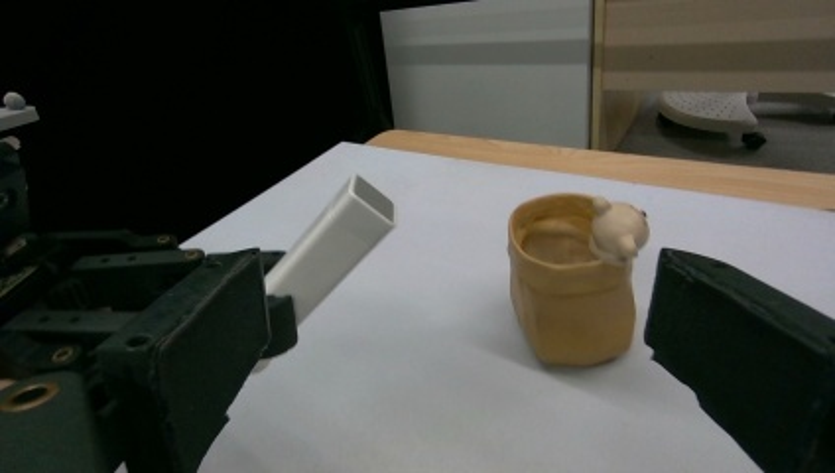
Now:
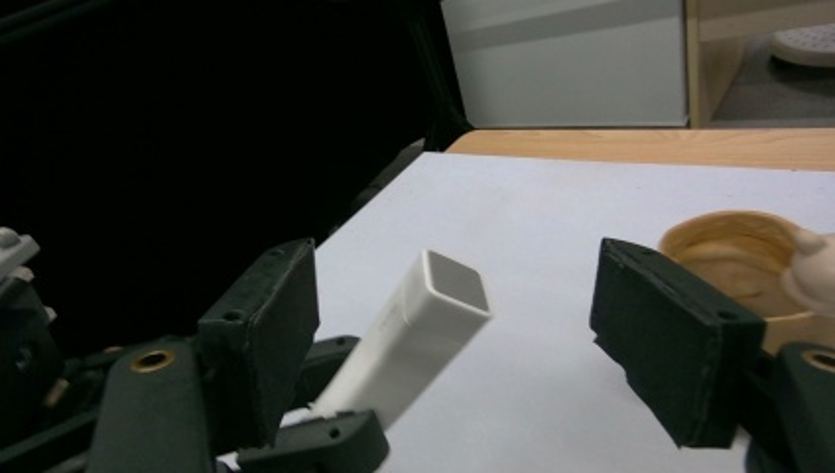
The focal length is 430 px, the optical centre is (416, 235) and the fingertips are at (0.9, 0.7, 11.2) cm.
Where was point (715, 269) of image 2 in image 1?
[557, 243]
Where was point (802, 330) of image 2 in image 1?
[594, 275]
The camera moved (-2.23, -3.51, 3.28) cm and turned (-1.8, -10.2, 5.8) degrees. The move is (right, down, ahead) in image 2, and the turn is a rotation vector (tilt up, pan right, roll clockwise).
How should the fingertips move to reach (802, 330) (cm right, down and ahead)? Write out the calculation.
Match in image 1: (594, 275)
Lens distortion: small
With the camera's turn undone = (594, 275) rotated by (1.8, 10.2, -5.8) degrees = (694, 241)
Disparity in x = 694 - 802 = -108 px
Pixels from centre = 694 - 416 = 278 px
Depth = (focal length · move right - pixels from centre · move ahead) / disparity = (430 · (-2.23) - 278 · 3.28) / (-108) = (-958.9 - 911.84) / (-108) = -1870.74 / (-108) = 17.3 cm
Right of the camera ≈ 15.7 cm
Down from the camera ≈ 3.8 cm
From the fingertips = (right, down, depth) - fingertips = (15.7, 3.8, 17.3) - (0.9, 0.7, 11.2) = (14.8, 3.1, 6.1) cm
If I closed now, would that point be between the fingertips? no
